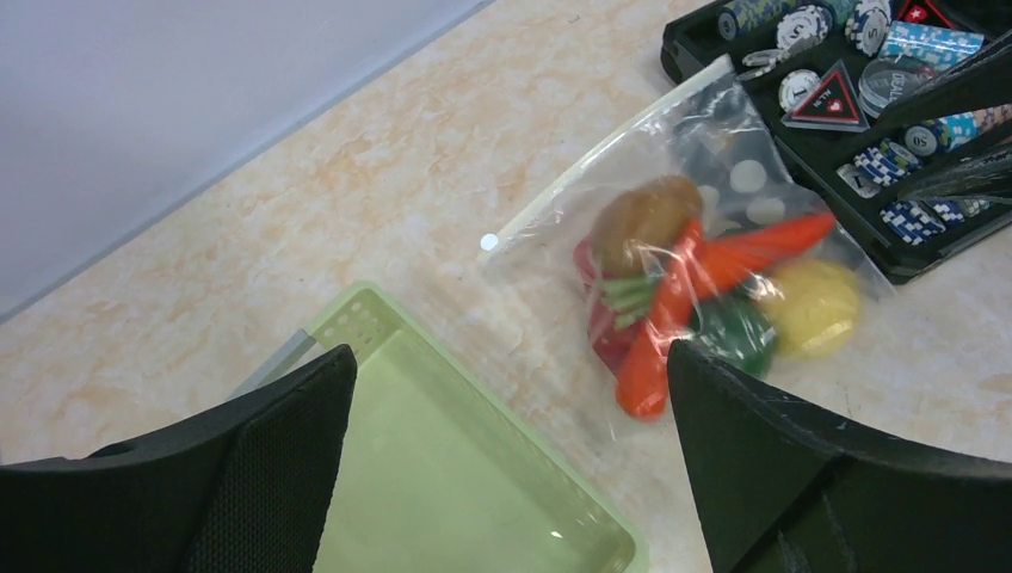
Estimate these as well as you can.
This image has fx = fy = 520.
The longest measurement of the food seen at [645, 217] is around 9.3 cm.
